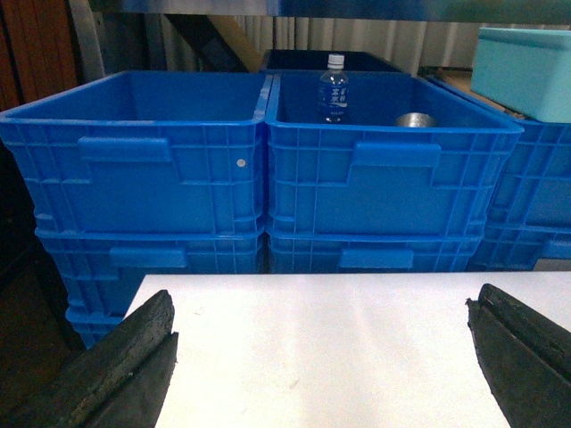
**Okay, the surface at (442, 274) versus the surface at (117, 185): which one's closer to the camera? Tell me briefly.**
I'd say the surface at (117, 185).

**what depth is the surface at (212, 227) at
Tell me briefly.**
I'd say 482 millimeters.

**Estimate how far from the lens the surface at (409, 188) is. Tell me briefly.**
The camera is 462 millimeters from the surface at (409, 188).

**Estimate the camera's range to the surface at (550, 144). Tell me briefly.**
Estimated at 475 millimeters.

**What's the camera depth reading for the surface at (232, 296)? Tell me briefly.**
I'd estimate 466 millimeters.

